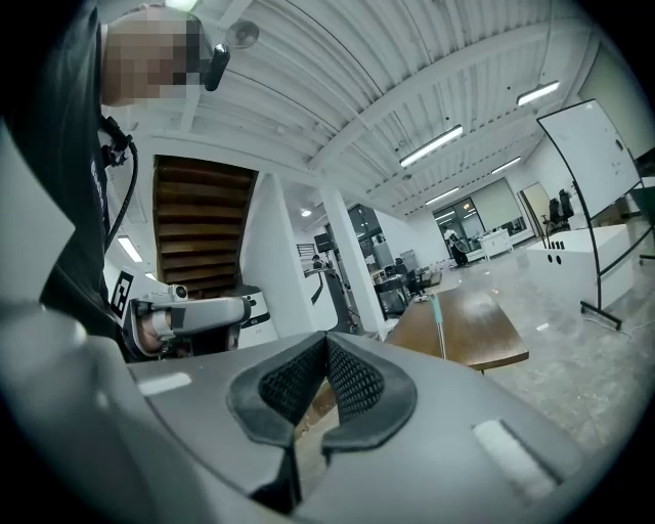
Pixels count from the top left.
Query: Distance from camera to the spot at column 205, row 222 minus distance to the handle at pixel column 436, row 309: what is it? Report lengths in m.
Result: 1.4 m.
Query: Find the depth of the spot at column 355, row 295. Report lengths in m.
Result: 2.1 m.
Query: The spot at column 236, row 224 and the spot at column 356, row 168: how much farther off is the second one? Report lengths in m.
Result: 0.4 m.
